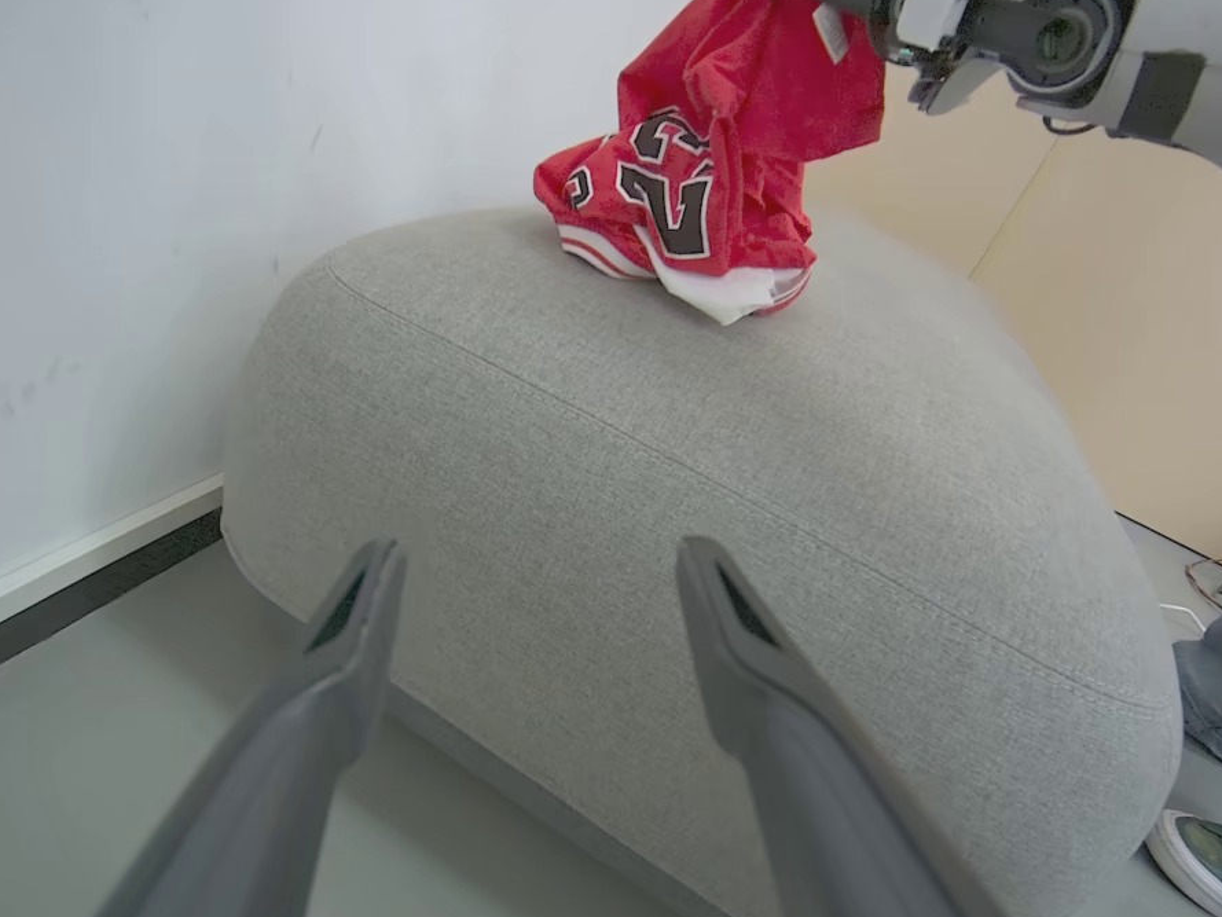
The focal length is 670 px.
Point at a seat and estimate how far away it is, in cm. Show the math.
Location: (744, 531)
Edge pixels: (326, 256), (1151, 823)
Size in pixels = sqrt((1151 - 326)^2 + (823 - 256)^2) = 1001 px
True size ≈ 51.2 cm
Depth = focal length * true size / size in pixels = 670 * 51.2 / 1001 = 34.3 cm
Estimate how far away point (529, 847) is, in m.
0.485
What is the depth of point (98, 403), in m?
0.453
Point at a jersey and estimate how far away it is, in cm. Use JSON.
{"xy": [700, 187], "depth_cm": 36.1}
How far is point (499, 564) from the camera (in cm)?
35.6
